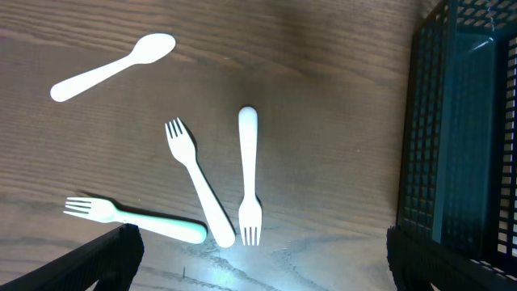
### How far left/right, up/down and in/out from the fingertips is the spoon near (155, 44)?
Left: 13 cm, up: 4 cm and forward: 27 cm

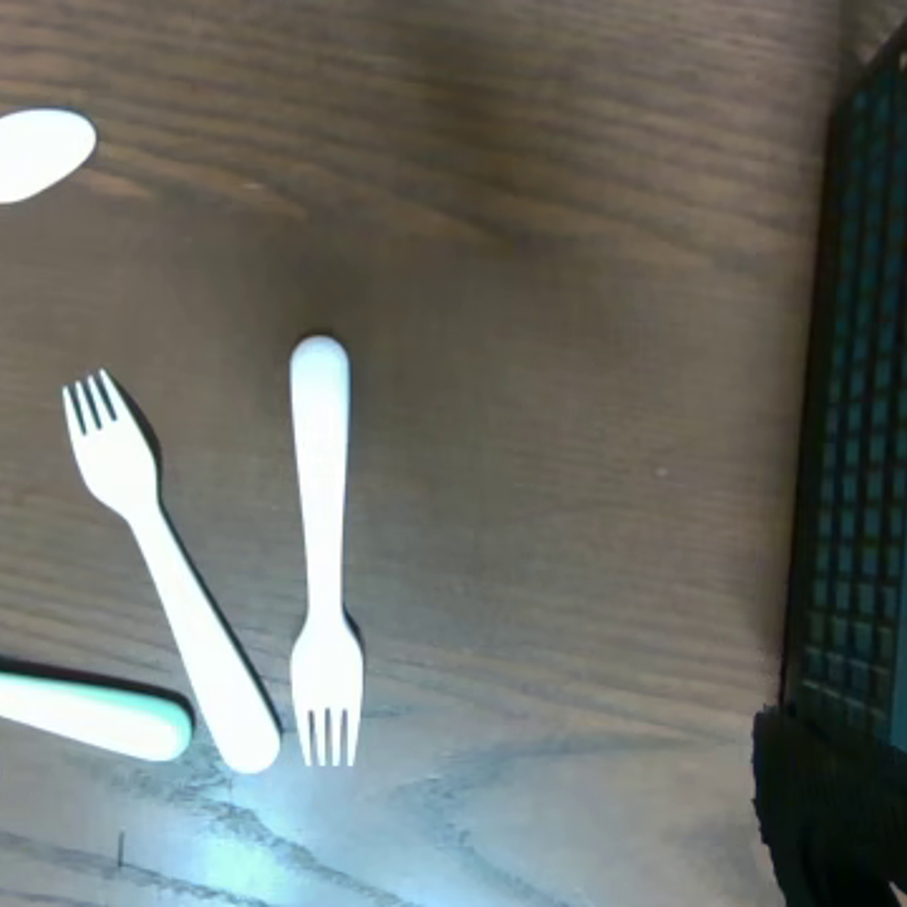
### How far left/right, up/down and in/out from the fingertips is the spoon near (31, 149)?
Left: 13 cm, up: 4 cm and forward: 27 cm

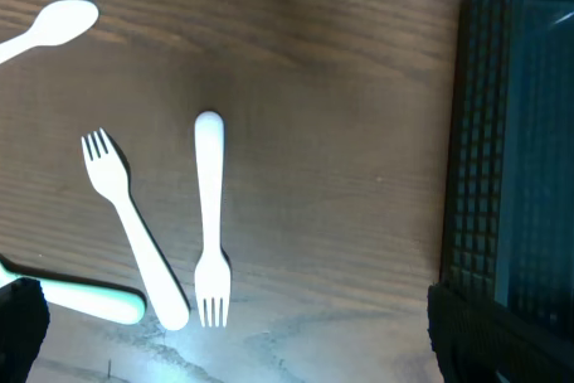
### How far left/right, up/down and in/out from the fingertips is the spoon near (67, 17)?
Left: 13 cm, up: 3 cm and forward: 27 cm

